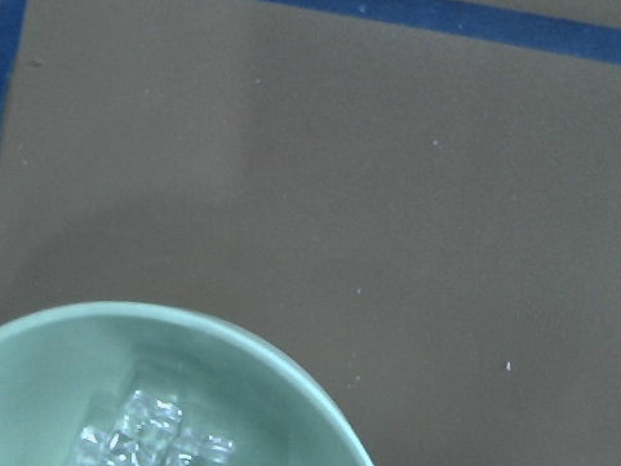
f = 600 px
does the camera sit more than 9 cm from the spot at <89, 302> Yes
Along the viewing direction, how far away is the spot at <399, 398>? 19.1 cm
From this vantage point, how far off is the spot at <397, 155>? 18.7 cm
